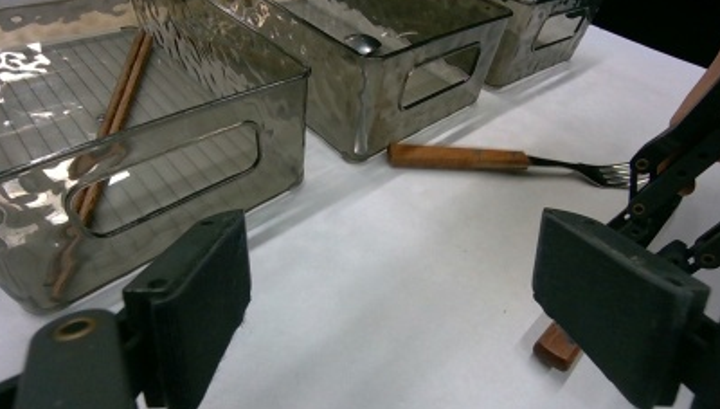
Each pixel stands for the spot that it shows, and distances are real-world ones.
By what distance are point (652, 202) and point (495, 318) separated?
9.3cm

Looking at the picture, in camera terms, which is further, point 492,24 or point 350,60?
point 492,24

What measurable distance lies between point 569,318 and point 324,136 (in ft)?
0.700

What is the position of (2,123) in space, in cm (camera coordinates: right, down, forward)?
(-23.0, -5.2, 24.8)

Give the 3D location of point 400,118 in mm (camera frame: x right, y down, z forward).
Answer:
(27, -58, 263)

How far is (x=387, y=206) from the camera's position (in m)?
0.241

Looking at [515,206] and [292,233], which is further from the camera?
[515,206]

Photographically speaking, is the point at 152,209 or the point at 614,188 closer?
the point at 152,209

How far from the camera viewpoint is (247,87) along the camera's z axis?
0.816ft

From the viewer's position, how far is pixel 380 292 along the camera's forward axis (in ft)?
0.651

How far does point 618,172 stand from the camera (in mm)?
294

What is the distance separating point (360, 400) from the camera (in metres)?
0.161

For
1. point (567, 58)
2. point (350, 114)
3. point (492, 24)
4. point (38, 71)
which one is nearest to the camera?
point (350, 114)

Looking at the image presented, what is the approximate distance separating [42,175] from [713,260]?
278mm

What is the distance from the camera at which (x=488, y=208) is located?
0.250 m

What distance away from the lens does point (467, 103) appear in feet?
1.068

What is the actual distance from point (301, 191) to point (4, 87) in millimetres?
231

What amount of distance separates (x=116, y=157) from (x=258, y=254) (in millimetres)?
83

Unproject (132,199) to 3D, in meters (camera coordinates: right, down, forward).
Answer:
(-0.128, -0.003, 0.218)

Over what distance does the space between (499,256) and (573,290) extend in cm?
14.6

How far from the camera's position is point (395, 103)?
9.74 inches

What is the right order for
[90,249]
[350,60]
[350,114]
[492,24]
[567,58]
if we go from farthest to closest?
[567,58] > [492,24] > [350,114] > [350,60] > [90,249]

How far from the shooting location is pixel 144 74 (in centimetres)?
30.4
